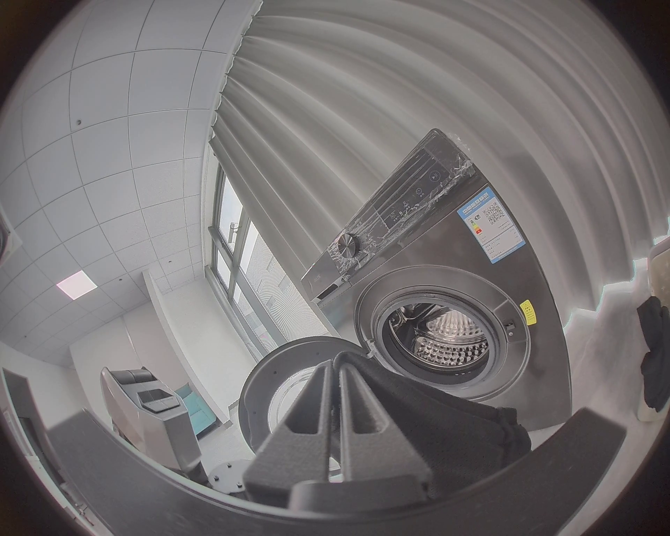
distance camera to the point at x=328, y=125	32 in
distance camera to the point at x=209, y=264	140 in
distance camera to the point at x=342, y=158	33 in
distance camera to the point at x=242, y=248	95 in
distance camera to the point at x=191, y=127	51 in
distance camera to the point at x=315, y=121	34 in
